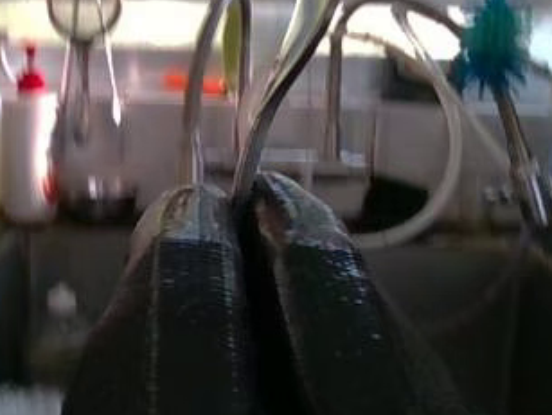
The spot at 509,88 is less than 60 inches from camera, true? yes
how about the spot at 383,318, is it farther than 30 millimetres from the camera yes
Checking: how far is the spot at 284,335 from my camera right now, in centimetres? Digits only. 6.6
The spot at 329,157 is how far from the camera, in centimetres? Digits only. 75.9
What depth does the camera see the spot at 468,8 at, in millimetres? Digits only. 617
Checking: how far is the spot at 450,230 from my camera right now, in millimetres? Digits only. 788
